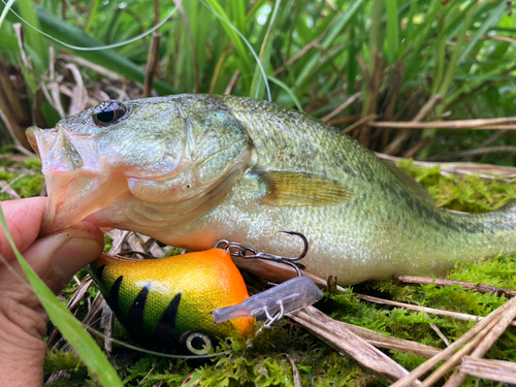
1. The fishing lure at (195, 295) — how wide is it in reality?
30 mm.
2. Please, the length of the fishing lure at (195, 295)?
65 mm.
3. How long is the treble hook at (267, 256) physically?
32 mm.
